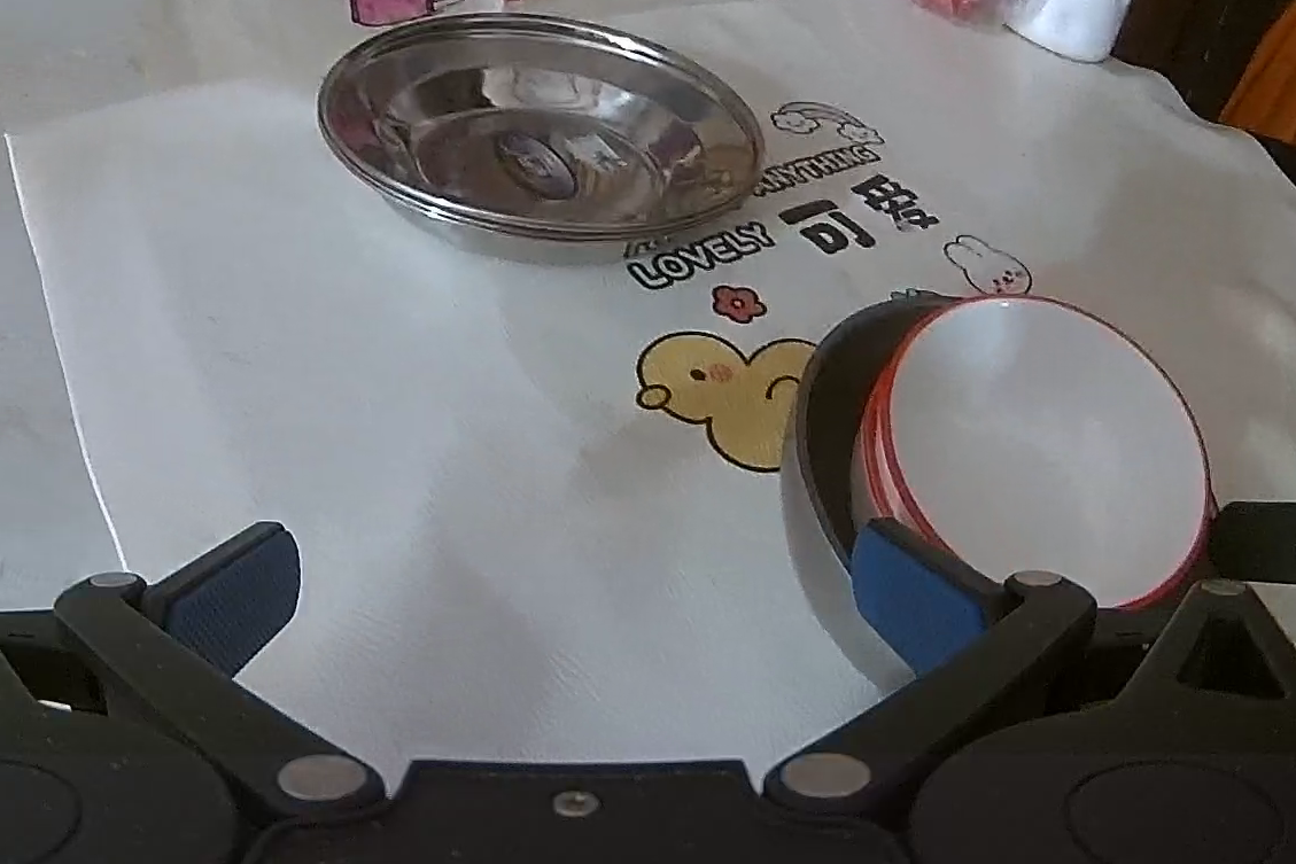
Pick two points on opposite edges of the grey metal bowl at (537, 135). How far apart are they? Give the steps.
Real size ≈ 16.2 cm
Edges: (318, 103), (759, 172)
Apparent size = √((759 - 318)² + (172 - 103)²) = 446 px
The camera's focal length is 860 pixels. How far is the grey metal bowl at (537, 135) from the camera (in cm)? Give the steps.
Depth = focal length × real size / apparent size = 860 × 16.2 / 446 = 31.2 cm
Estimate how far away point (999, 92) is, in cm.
49.9
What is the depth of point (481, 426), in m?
0.24
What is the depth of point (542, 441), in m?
0.24
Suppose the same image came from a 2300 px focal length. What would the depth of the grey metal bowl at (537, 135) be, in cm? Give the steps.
Depth = focal length × real size / apparent size = 2300 × 16.2 / 446 = 83.5 cm
